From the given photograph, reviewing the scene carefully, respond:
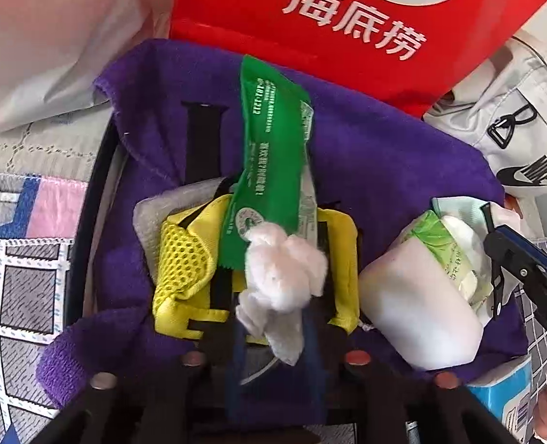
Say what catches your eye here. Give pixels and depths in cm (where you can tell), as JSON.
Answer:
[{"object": "green-and-white tissue pack", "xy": [419, 297], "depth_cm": 14.0}, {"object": "purple towel", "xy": [375, 161], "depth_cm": 22.7}, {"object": "crumpled white tissue wad", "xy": [284, 272], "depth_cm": 10.5}, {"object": "white plastic bag", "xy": [13, 12]}, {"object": "pale Nike bag", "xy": [525, 132]}, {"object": "green packet", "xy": [274, 161], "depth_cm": 14.6}]

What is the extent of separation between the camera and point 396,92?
0.680 ft

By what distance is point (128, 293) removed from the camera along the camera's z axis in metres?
0.126

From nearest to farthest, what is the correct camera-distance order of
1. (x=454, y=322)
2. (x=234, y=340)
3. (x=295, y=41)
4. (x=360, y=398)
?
1. (x=360, y=398)
2. (x=234, y=340)
3. (x=454, y=322)
4. (x=295, y=41)

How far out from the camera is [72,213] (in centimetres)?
13.8

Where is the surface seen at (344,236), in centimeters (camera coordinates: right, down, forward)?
(3.7, 0.7, 15.1)

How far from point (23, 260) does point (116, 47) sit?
0.447 ft

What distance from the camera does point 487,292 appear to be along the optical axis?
0.585ft

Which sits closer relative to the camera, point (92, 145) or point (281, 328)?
point (281, 328)

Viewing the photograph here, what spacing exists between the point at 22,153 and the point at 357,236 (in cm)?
20.9

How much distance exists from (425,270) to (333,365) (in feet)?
0.304

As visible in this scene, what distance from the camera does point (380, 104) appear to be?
21.0 centimetres

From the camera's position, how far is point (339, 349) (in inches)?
3.34

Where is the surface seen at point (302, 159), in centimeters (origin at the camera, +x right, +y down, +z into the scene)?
(1.5, -3.3, 15.4)

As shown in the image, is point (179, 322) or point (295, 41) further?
point (295, 41)

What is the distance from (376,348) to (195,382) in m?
0.138

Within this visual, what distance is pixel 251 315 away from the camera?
0.326 ft

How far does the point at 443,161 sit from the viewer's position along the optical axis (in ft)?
0.818
